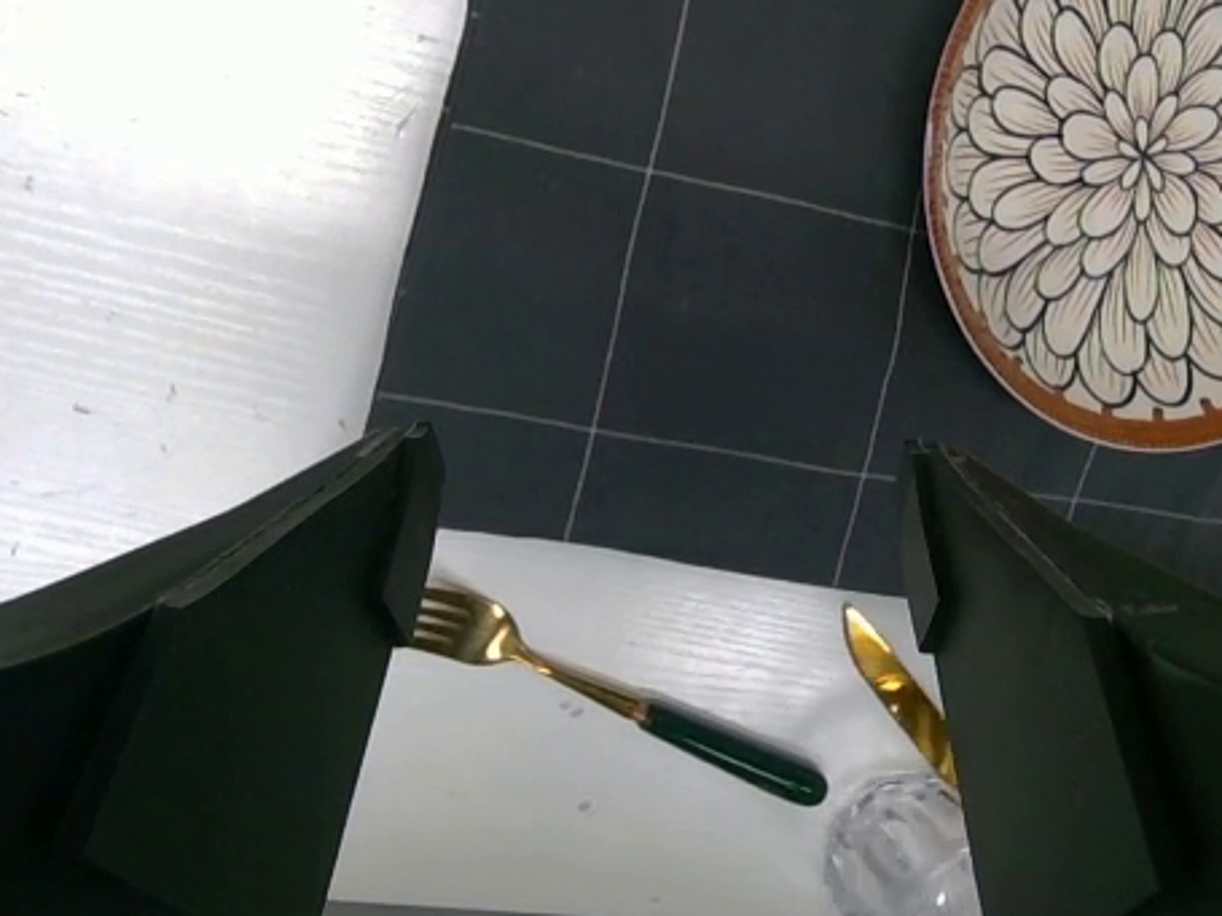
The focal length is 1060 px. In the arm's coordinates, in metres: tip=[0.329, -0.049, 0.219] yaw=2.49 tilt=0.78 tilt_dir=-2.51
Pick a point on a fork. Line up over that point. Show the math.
Fork: at (463, 627)
Spot straight below the gripper: (520, 307)
Gap right in the image ≈ -0.021 m
Gap up in the image ≈ -0.111 m
Image right, in the arm's axes = (cos(yaw), sin(yaw)) = (cos(2.49), sin(2.49)) = (-0.795, 0.606)
Image up, in the arm's axes = (-sin(yaw), cos(yaw)) = (-0.606, -0.795)
Move = gap right × image right + gap up × image up = -0.021 × (-0.795, 0.606) + (-0.111) × (-0.606, -0.795) = (0.084, 0.076) m
Goal = tip + move = (0.329, -0.049) + (0.084, 0.076) = (0.413, 0.027) m
Distance to move = √(0.084² + 0.076²) = 0.113 m
Already lined up (within 0.02 m)? 0.113 ≥ 0.02, so no
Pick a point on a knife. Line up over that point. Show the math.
Knife: at (898, 689)
Spot straight below the gripper: (520, 307)
Gap right in the image ≈ 0.143 m
Gap up in the image ≈ -0.153 m
Image right, in the arm's axes = (cos(yaw), sin(yaw)) = (cos(2.49), sin(2.49)) = (-0.795, 0.606)
Image up, in the arm's axes = (-sin(yaw), cos(yaw)) = (-0.606, -0.795)
Move = gap right × image right + gap up × image up = 0.143 × (-0.795, 0.606) + (-0.153) × (-0.606, -0.795) = (-0.021, 0.208) m
Goal = tip + move = (0.329, -0.049) + (-0.021, 0.208) = (0.308, 0.159) m
Distance to move = √((-0.021)² + 0.208²) = 0.209 m
Already lined up (within 0.02 m)? 0.209 ≥ 0.02, so no
